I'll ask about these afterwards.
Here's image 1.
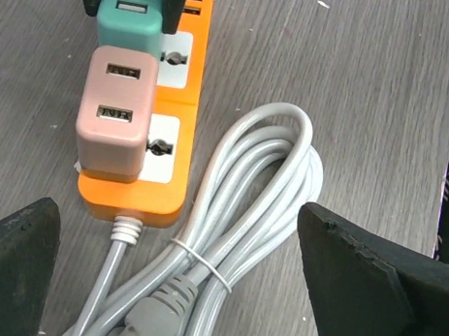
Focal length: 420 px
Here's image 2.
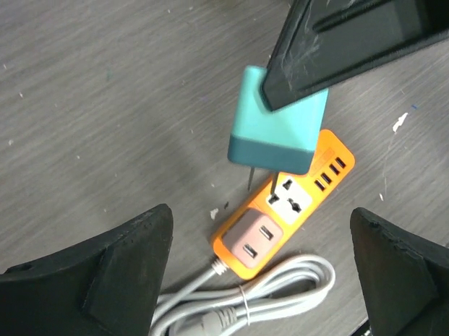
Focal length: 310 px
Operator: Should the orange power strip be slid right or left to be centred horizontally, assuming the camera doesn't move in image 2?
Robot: left
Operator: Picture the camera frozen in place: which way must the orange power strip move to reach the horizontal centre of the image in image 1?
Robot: right
